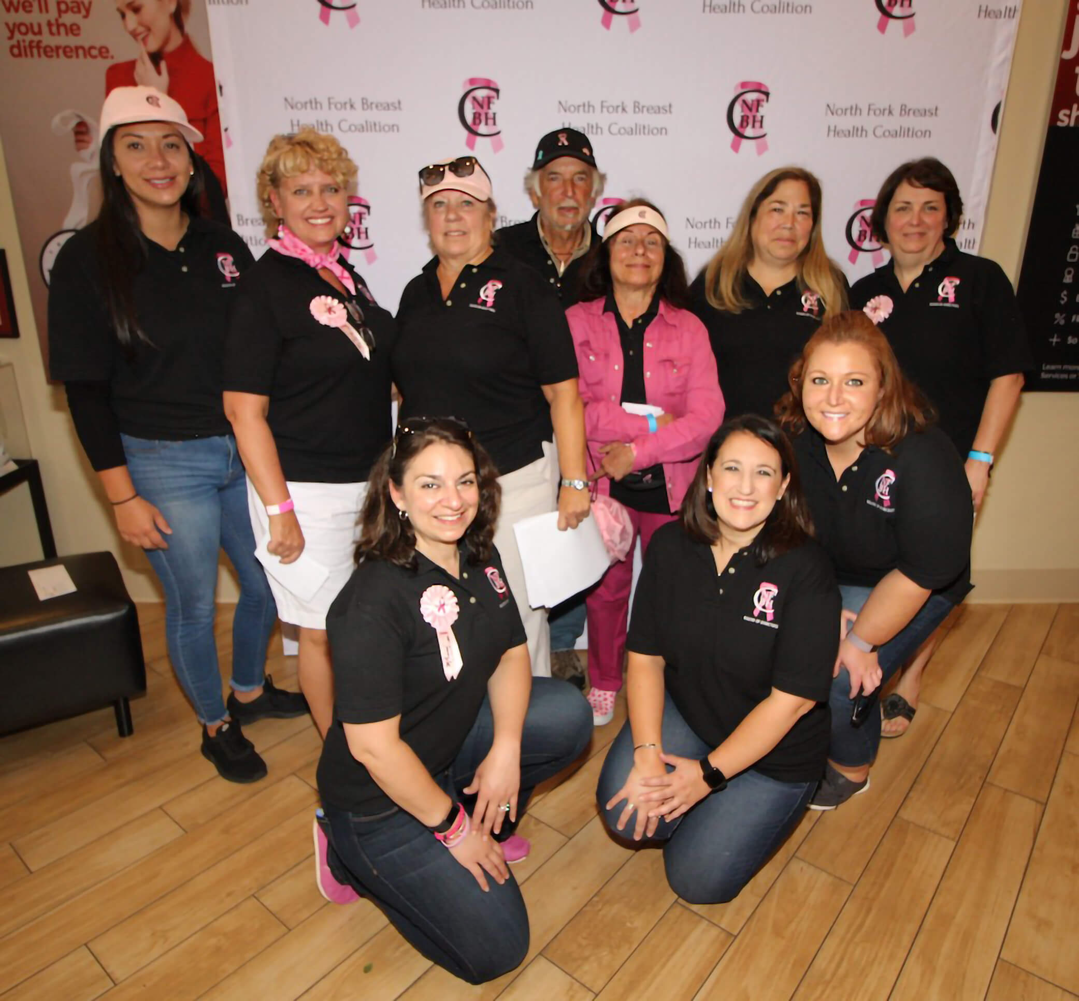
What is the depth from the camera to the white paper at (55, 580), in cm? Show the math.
Edge pixels: (32, 586), (70, 576)
Real size parallel to the image plane ≈ 13.0 cm
Apparent size = √((70 - 32)² + (586 - 576)²) = 39 px
Focal length ≈ 780 px
Depth = focal length × real size / apparent size = 780 × 13.0 / 39 = 260.0 cm
